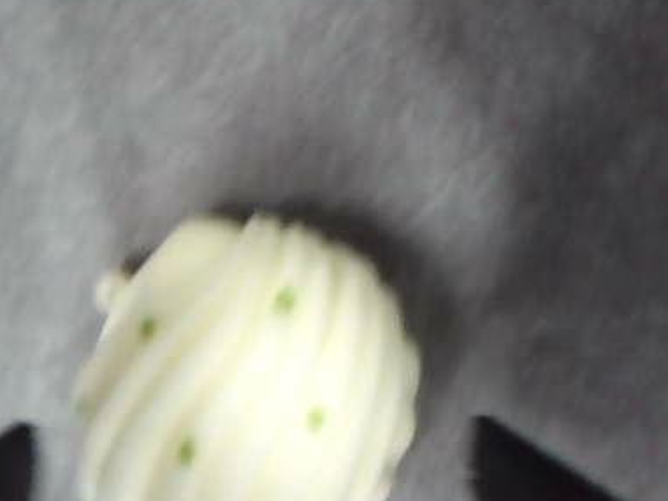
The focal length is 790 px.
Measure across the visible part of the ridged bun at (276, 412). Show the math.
Actual size ≈ 5.1 cm
Endpoints: (83, 366), (408, 444)
Apparent size = √((408 - 83)² + (444 - 366)²) = 334 px
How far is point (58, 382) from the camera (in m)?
0.144
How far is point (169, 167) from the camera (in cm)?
13.6
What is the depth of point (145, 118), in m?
0.136
